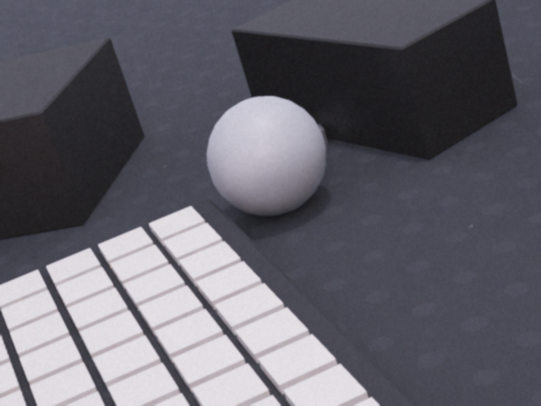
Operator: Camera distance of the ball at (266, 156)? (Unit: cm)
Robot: Around 41.1 cm
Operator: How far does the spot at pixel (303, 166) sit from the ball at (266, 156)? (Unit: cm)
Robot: Around 1.4 cm
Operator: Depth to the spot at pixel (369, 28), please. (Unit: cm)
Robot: Around 45.5 cm
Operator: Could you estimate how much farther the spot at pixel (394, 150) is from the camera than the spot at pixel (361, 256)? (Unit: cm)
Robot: Around 6.6 cm
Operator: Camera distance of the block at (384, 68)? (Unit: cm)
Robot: Around 43.8 cm
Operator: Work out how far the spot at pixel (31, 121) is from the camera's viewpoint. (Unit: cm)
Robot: Around 46.2 cm
